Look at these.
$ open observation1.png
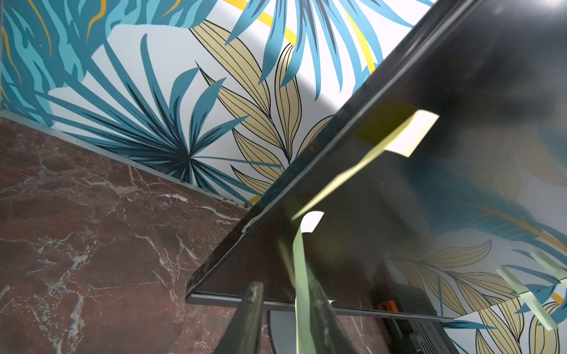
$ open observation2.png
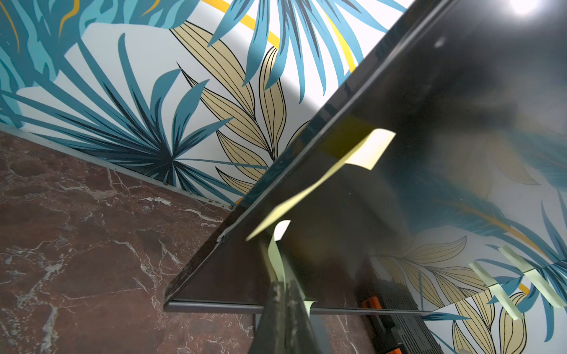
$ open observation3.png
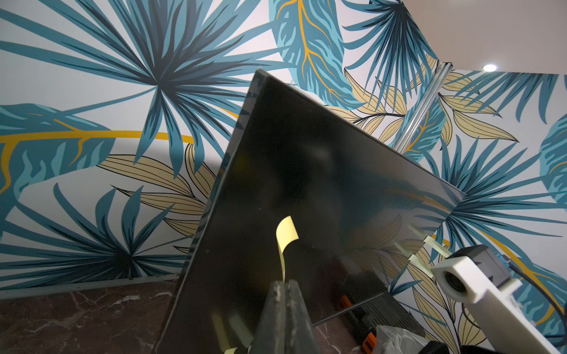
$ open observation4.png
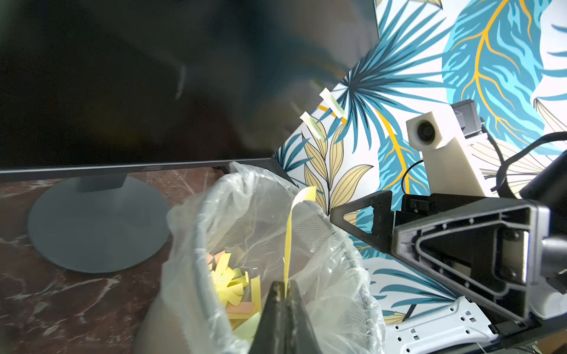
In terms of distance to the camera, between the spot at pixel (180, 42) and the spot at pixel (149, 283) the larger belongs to the spot at pixel (149, 283).
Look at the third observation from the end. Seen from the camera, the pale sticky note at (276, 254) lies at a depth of 137 mm.
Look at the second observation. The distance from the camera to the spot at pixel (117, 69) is 340 mm.
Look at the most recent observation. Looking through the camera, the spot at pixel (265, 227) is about 335 mm away.
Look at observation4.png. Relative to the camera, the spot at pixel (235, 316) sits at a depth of 330 mm.
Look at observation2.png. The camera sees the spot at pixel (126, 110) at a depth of 379 mm.
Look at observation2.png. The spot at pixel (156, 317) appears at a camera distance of 292 mm.
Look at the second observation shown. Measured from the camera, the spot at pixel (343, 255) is 165 mm away.
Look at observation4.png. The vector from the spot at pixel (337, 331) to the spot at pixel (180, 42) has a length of 341 mm.
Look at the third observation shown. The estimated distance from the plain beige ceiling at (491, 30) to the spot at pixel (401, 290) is 866 mm.
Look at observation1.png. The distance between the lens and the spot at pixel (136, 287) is 286 mm.
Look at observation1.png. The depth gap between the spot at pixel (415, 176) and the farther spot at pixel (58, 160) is 226 mm.
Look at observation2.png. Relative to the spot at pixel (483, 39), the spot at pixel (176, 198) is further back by 391 mm.
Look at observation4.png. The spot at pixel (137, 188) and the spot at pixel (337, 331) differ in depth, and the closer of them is the spot at pixel (337, 331).
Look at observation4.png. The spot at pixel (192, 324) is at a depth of 130 mm.
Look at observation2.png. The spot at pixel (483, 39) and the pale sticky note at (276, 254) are 138 mm apart.
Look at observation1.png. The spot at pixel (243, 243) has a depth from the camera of 122 mm.
